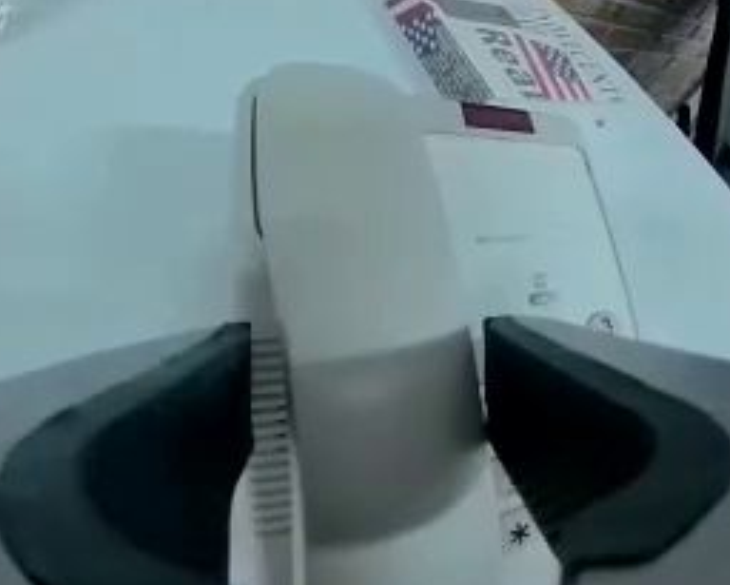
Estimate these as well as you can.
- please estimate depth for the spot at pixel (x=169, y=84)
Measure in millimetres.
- Approx. 207 millimetres.
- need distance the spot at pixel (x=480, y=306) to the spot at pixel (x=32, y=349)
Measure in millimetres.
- Approx. 165 millimetres.
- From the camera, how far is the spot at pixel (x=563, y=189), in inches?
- Approx. 7.0 inches.
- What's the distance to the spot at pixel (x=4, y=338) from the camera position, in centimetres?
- Approx. 14.5 centimetres.
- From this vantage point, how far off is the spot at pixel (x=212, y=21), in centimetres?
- Approx. 23.7 centimetres.
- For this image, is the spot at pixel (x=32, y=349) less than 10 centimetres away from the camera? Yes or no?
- No.
